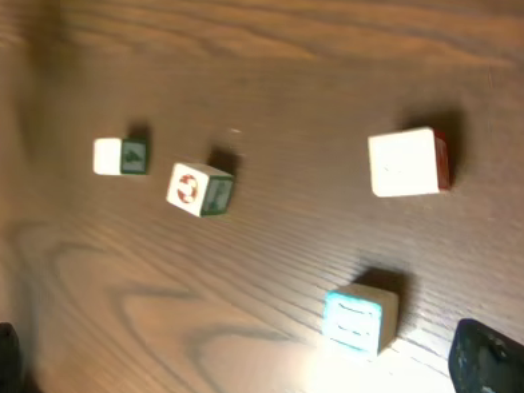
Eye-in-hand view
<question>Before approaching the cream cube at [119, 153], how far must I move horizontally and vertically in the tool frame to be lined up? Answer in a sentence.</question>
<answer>The gripper should go 8.6 centimeters to the left and 3.6 centimeters down.</answer>
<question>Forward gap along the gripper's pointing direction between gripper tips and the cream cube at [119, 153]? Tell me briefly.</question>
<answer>About 25.2 centimeters.</answer>
